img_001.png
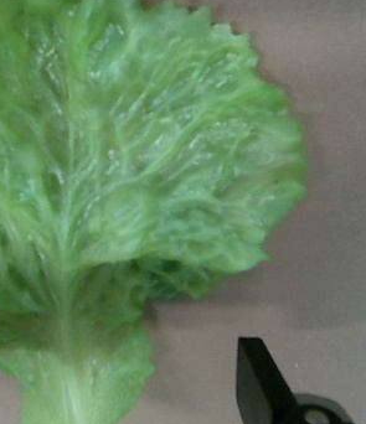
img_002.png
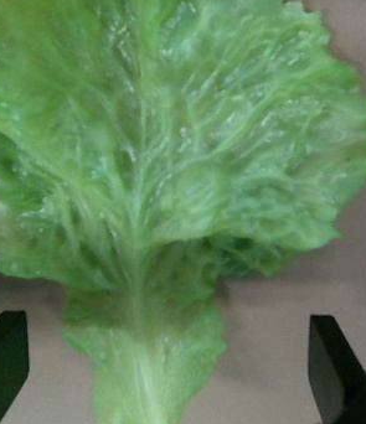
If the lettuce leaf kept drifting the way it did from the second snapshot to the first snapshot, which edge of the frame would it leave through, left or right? left
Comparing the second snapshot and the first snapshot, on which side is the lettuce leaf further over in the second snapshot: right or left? right
